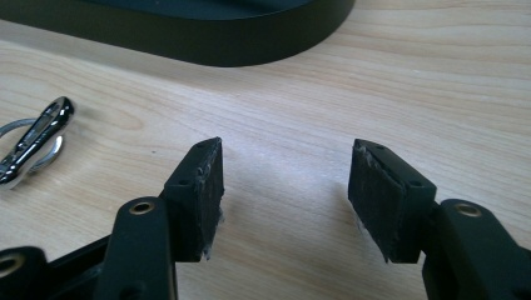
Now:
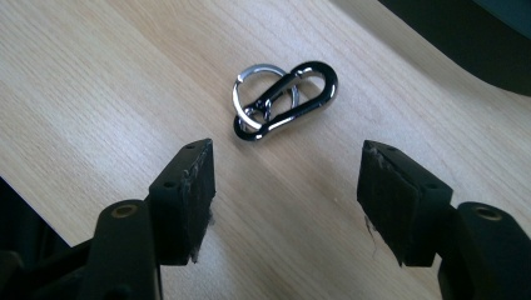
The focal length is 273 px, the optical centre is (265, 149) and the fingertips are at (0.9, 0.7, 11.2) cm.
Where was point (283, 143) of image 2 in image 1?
[48, 177]
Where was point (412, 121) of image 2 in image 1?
[170, 116]
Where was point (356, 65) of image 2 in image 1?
[113, 94]
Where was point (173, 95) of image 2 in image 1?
out of view
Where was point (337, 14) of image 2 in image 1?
[94, 67]
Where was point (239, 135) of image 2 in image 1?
out of view
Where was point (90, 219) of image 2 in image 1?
out of view
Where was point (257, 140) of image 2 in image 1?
[4, 183]
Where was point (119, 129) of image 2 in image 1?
out of view
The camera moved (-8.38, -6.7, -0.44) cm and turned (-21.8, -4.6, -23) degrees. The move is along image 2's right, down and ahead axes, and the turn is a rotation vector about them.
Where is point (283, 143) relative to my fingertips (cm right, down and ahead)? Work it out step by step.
In image 1: (48, 177)
Lens distortion: small
Without the rotation = (48, 177) rotated by (21.8, 4.6, 23) degrees = (91, -13)
Shift in x = 91 − 283 = -192 px
Pixels from centre = 91 − 265 = -174 px
Depth = (focal length × move right − pixels from centre × move ahead) / shift = (273 × (-8.38) − (-174) × (-0.44)) / (-192) = (-2287.74 − 76.56) / (-192) = -2364.3 / (-192) = 12.3 cm
Right of the camera = (x − centre x) × depth / focal length = (283 − 265) × 12.3 / 273 = 0.8 cm
Down from the camera = (y − centre y) × depth / focal length = (143 − 149) × 12.3 / 273 = -0.3 cm
From the fingertips = (right, down, depth) − fingertips = (0.8, -0.3, 12.3) − (0.9, 0.7, 11.2) = (-0.1, -1.0, 1.1) cm
Between the fingers? maybe
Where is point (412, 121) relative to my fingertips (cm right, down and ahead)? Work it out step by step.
In image 1: (170, 116)
Lens distortion: small
Without the rotation = (170, 116) rotated by (21.8, 4.6, 23) degrees = (226, -32)
Shift in x = 226 − 412 = -186 px
Pixels from centre = 226 − 265 = -39 px
Depth = (focal length × move right − pixels from centre × move ahead) / shift = (273 × (-8.38) − (-39) × (-0.44)) / (-186) = (-2287.74 − 17.16) / (-186) = -2304.9 / (-186) = 12.4 cm
Right of the camera = (x − centre x) × depth / focal length = (412 − 265) × 12.4 / 273 = 6.7 cm
Down from the camera = (y − centre y) × depth / focal length = (121 − 149) × 12.4 / 273 = -1.3 cm
From the fingertips = (right, down, depth) − fingertips = (6.7, -1.3, 12.4) − (0.9, 0.7, 11.2) = (5.8, -2.0, 1.2) cm
Between the fingers? no
